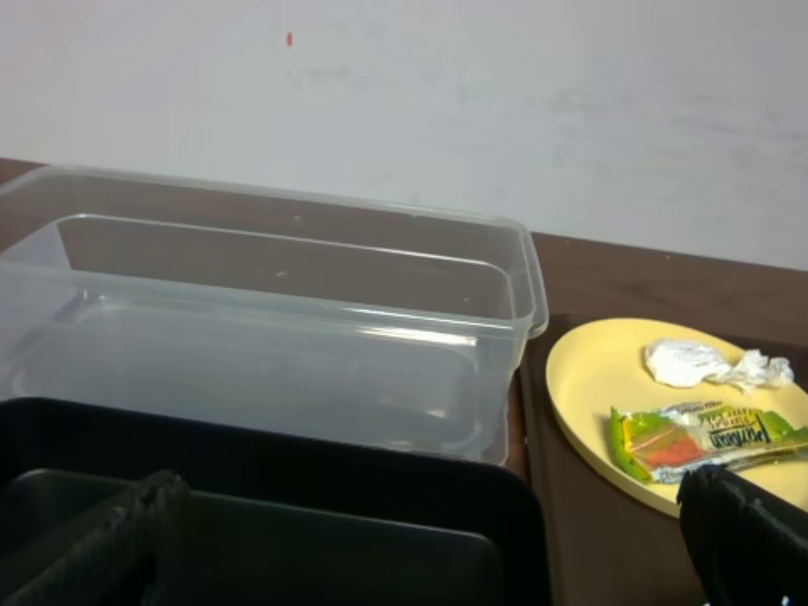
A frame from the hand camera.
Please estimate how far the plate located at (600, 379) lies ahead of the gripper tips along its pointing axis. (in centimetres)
roughly 25.5 cm

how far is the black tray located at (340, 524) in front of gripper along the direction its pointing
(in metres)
roughly 0.125 m

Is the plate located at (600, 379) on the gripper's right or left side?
right

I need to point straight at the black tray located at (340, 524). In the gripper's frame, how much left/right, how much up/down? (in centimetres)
left 4.6 cm; down 14.6 cm

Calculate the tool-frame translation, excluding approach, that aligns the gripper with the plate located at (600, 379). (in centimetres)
right 11.9 cm; down 14.7 cm

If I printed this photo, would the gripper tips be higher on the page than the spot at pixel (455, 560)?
yes

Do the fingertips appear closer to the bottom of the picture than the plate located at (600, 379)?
yes

